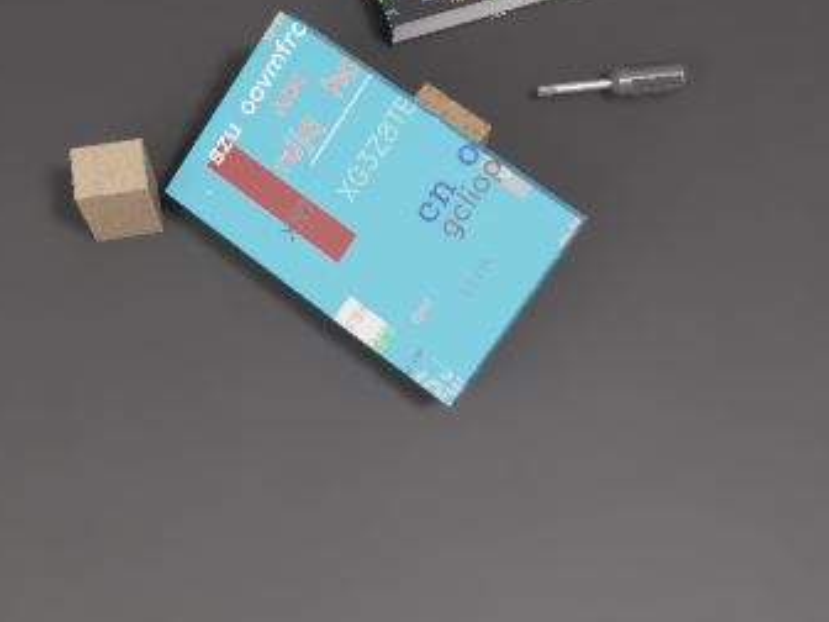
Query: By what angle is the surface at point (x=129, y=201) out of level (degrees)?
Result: 88
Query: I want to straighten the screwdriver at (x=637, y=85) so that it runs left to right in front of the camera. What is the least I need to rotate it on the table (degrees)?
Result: 9
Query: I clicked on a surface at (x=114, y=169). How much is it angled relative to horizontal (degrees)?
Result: 0
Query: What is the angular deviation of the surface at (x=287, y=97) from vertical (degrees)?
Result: 62
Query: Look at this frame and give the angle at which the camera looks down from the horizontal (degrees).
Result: 73
